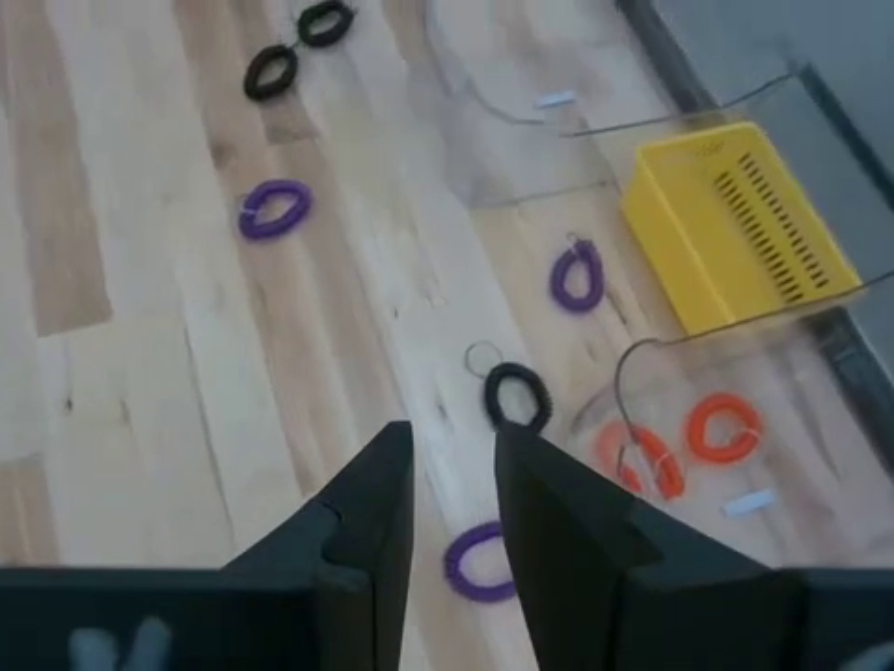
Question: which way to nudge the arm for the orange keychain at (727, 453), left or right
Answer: Right.

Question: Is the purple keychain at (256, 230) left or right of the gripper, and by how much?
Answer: 4.4 in to the left.

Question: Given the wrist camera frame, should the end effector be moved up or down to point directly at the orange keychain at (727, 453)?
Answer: Down.

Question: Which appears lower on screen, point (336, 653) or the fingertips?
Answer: Point (336, 653).

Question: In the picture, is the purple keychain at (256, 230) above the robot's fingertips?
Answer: Yes.

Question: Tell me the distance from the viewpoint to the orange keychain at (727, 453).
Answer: 15.9 in.

